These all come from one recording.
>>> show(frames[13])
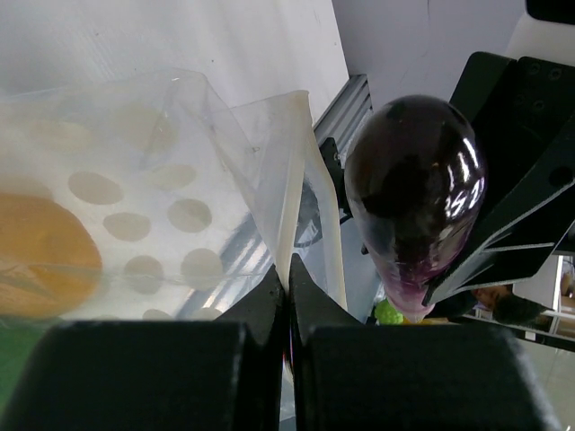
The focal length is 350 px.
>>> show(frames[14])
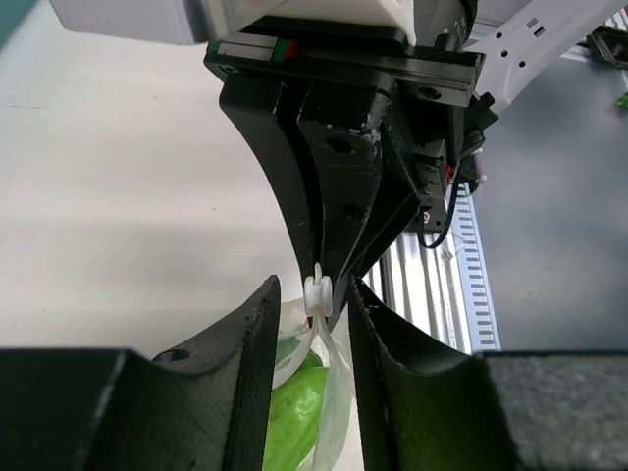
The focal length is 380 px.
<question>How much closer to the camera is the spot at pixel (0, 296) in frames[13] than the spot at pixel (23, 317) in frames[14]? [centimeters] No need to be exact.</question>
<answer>12 centimeters.</answer>
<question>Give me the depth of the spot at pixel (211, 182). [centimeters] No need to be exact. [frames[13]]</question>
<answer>38 centimeters.</answer>
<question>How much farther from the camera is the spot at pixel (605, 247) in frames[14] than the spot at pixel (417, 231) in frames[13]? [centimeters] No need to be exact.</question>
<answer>42 centimeters.</answer>
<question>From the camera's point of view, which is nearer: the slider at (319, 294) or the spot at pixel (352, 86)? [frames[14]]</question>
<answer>The spot at pixel (352, 86).</answer>
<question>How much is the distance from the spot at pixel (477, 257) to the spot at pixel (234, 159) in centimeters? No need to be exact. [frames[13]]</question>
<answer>29 centimeters.</answer>
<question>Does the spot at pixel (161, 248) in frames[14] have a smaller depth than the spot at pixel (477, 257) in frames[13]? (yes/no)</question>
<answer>No.</answer>
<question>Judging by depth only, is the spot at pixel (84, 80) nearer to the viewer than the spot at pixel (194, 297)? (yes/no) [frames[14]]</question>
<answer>No.</answer>
